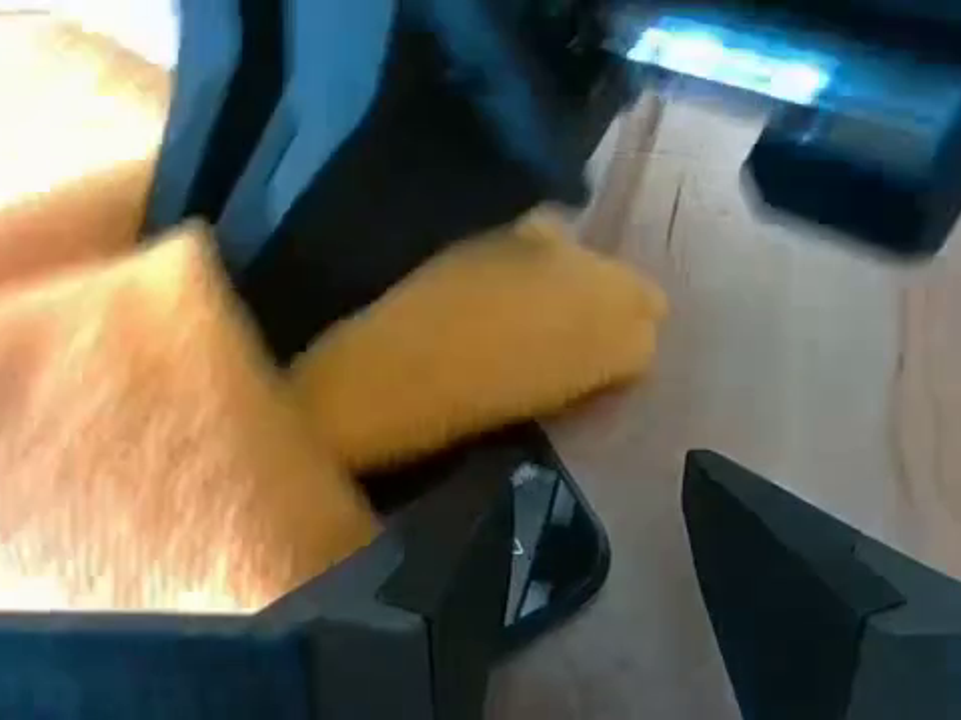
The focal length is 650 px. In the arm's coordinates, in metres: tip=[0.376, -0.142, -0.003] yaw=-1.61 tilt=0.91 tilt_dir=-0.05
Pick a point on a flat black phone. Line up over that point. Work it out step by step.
Flat black phone: pixel (541, 551)
Going straight down, the gripper lands at: (592, 493)
Gap right in the image ~ -0.010 m
Gap up in the image ~ -0.010 m
Image right, in the arm's axes = (cos(yaw), sin(yaw)) = (cos(-1.61), sin(-1.61)) = (-0.039, -0.999)
Image up, in the arm's axes = (-sin(yaw), cos(yaw)) = (0.999, -0.039)
Move = gap right * image right + gap up * image up = -0.010 * (-0.039, -0.999) + (-0.010) * (0.999, -0.039) = (-0.010, 0.010) m
Target = tip + move = (0.376, -0.142) + (-0.010, 0.010) = (0.366, -0.132) m
Length of the move = sqrt((-0.010)**2 + 0.010**2) = 0.014 m
Lined up to begin with (within 0.02 m)? 0.014 < 0.02, so yes
